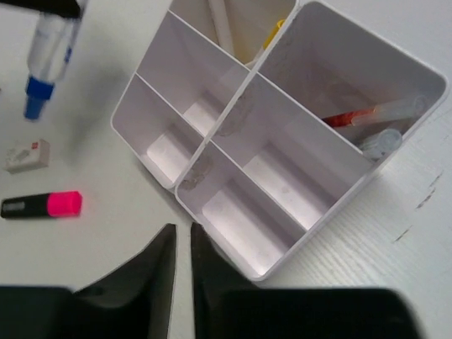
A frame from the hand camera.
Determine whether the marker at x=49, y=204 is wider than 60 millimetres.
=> No
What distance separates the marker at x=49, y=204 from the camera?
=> 358 millimetres
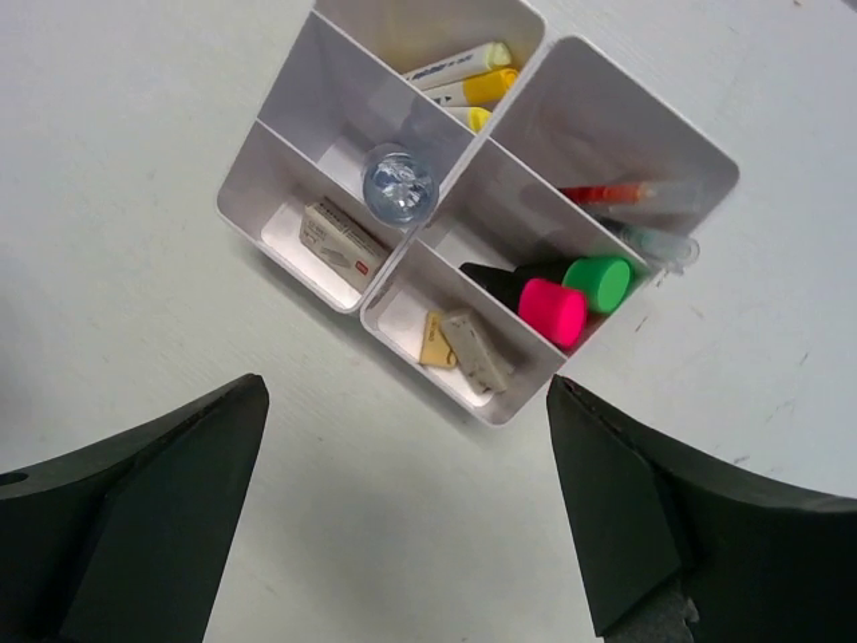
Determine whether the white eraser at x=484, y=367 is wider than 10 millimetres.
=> Yes
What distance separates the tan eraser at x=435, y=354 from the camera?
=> 320 millimetres
